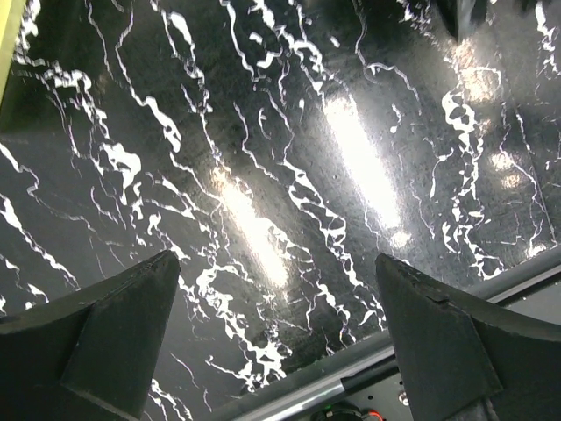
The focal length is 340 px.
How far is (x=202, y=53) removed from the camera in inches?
11.71

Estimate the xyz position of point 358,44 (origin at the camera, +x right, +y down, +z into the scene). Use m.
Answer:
(0.068, -0.150, 0.301)

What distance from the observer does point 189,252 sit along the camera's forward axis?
34.7 centimetres

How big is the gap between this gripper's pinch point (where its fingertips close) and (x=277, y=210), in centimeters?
19.1

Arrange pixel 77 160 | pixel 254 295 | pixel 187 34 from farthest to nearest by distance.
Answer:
pixel 254 295, pixel 77 160, pixel 187 34

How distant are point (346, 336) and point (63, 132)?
35.3 centimetres

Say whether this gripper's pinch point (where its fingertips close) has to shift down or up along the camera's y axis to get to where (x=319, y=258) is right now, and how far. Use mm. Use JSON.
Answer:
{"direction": "down", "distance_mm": 27}

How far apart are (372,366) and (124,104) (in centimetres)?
38.3

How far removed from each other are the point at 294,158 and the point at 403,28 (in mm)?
148

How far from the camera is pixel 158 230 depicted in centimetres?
33.9

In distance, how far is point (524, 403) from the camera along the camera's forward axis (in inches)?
2.46

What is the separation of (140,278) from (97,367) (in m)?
0.030

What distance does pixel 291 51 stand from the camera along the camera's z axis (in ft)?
0.985

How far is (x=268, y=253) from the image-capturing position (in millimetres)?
351

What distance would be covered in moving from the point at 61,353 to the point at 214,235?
0.274 meters

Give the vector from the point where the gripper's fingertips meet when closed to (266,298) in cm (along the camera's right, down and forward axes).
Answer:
(-1.4, 7.1, 21.6)

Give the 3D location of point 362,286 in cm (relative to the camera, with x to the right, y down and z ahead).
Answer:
(8.6, 7.8, 36.6)

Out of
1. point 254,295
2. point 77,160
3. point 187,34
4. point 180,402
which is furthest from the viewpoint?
point 180,402

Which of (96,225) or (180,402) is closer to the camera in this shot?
(96,225)

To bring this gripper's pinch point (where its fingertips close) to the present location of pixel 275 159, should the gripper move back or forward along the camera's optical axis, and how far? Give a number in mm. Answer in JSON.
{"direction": "forward", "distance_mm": 176}

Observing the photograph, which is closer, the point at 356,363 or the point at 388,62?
the point at 388,62

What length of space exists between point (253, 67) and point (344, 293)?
9.59 inches

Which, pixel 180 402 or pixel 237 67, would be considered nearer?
pixel 237 67

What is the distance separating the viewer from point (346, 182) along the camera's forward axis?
1.097 ft

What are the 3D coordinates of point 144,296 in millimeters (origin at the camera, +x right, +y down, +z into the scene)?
(-45, 27, 111)

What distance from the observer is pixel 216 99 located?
1.012 ft

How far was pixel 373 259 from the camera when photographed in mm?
357
